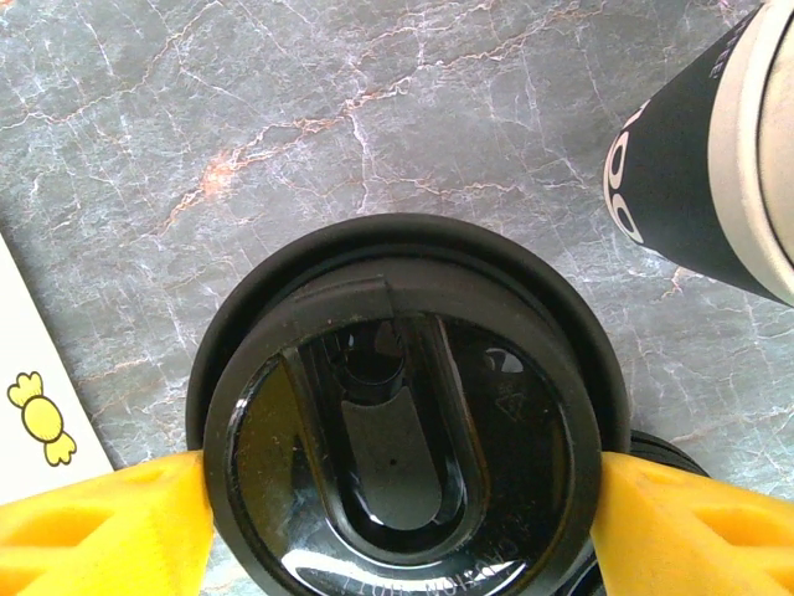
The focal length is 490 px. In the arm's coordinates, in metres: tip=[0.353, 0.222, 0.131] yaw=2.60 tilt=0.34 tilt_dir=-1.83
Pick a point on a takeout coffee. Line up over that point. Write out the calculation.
Takeout coffee: pixel (397, 422)
Spot straight below the gripper: (404, 476)
Gap right in the image ≈ 0.000 m
Gap up in the image ≈ 0.014 m
Image right, in the arm's axes = (cos(yaw), sin(yaw)) = (cos(2.60), sin(2.60)) = (-0.857, 0.516)
Image up, in the arm's axes = (-sin(yaw), cos(yaw)) = (-0.516, -0.857)
Move = gap right × image right + gap up × image up = 0.000 × (-0.857, 0.516) + 0.014 × (-0.516, -0.857) = (-0.007, -0.012) m
New position = tip + move = (0.353, 0.222) + (-0.007, -0.012) = (0.346, 0.210) m
Distance to move = √((-0.007)² + (-0.012)²) = 0.014 m
Lined up to begin with (within 0.02 m)? 0.014 < 0.02, so yes
